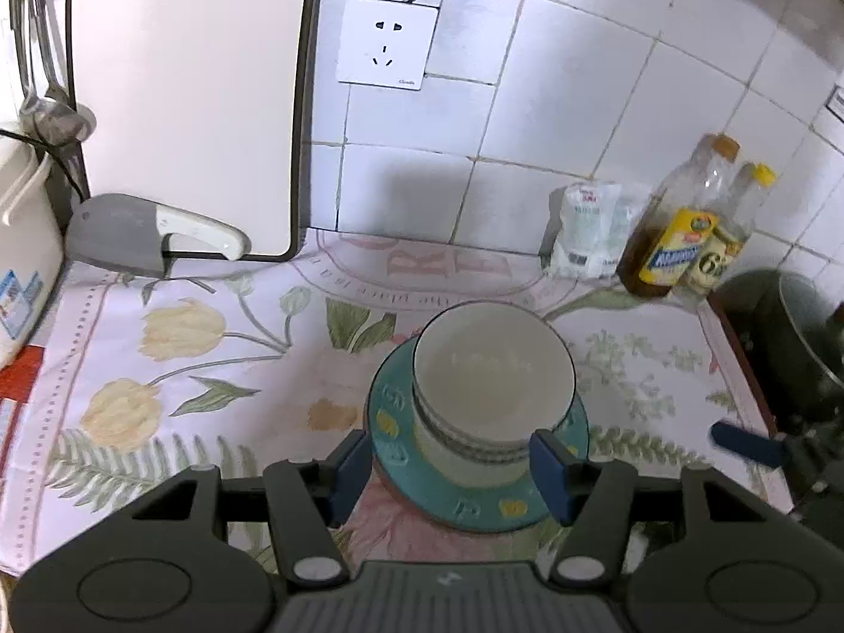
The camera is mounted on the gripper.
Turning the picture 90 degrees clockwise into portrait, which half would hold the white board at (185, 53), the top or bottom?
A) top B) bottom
A
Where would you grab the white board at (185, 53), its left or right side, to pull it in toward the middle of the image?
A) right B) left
A
